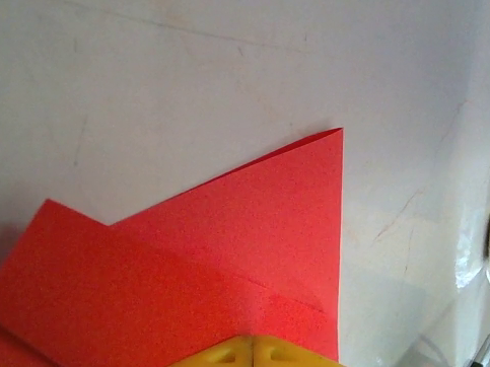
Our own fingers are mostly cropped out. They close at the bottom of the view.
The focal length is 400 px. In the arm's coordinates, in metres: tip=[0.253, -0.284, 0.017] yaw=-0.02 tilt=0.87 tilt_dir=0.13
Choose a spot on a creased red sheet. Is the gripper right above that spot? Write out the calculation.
Creased red sheet: at (225, 249)
Going straight down, the gripper lands at: (242, 350)
Offset right in the picture: about -0.005 m
Offset up in the picture: about 0.029 m
Picture right, in the arm's axes = (cos(yaw), sin(yaw)) = (cos(-0.02), sin(-0.02)) = (1.000, -0.020)
Picture up, in the arm's axes = (-sin(yaw), cos(yaw)) = (0.020, 1.000)
Move = offset right * picture right + offset up * picture up = -0.005 * (1.000, -0.020) + 0.029 * (0.020, 1.000) = (-0.004, 0.029) m
Target = tip + move = (0.253, -0.284) + (-0.004, 0.029) = (0.249, -0.255) m
Distance to move = sqrt((-0.004)^2 + 0.029^2) = 0.029 m
Lined up (within 0.02 m)? 0.029 >= 0.02, so no
